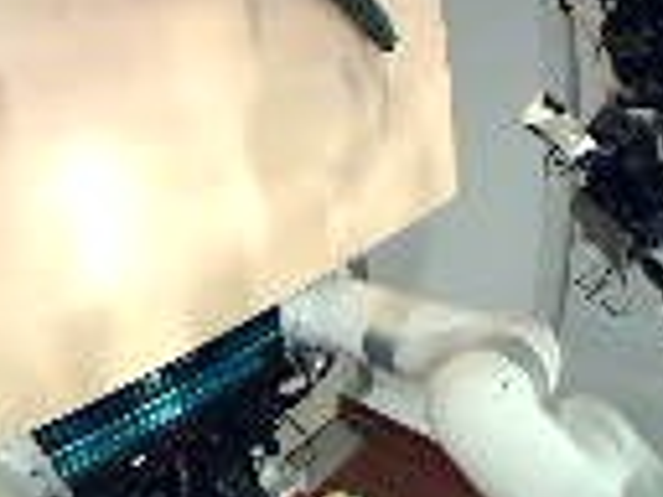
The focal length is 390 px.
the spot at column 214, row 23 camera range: 33.0 centimeters
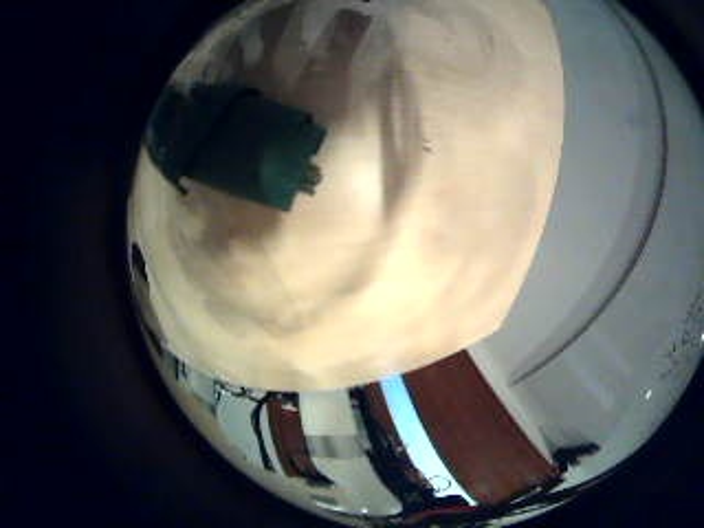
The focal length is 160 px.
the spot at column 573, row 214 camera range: 47.1 centimeters
